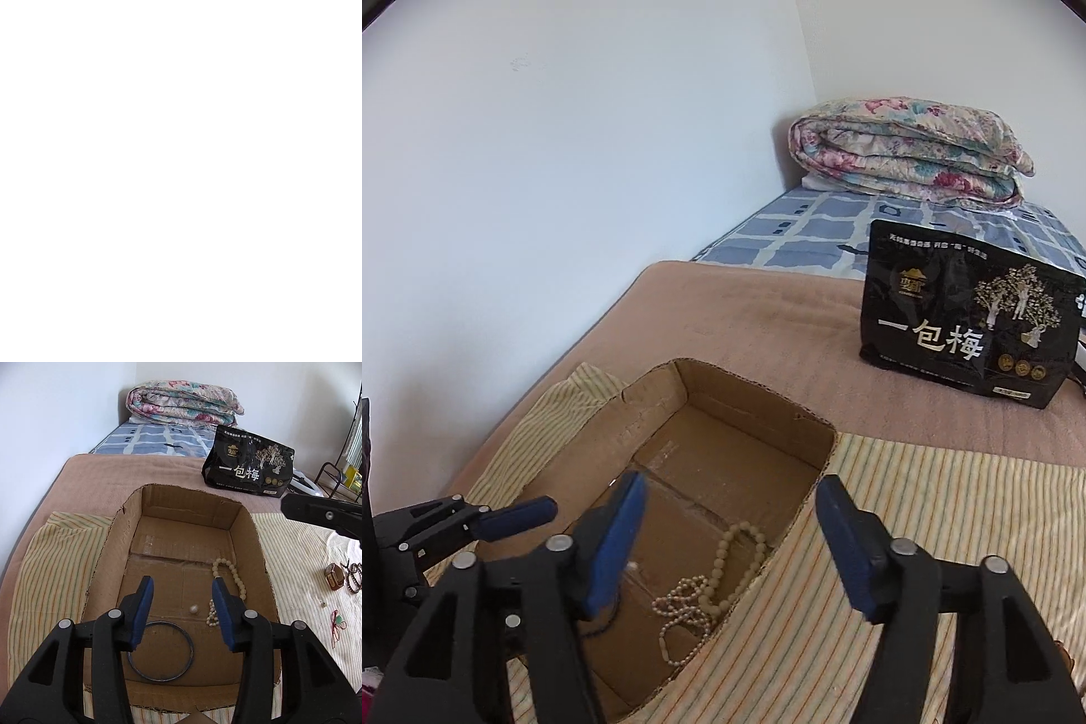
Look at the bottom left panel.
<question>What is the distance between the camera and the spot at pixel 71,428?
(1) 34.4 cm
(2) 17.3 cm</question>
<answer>(1)</answer>
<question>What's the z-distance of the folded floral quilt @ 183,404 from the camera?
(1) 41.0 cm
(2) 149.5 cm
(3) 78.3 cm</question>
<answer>(3)</answer>
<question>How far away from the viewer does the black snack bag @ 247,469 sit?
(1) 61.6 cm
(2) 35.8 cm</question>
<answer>(2)</answer>
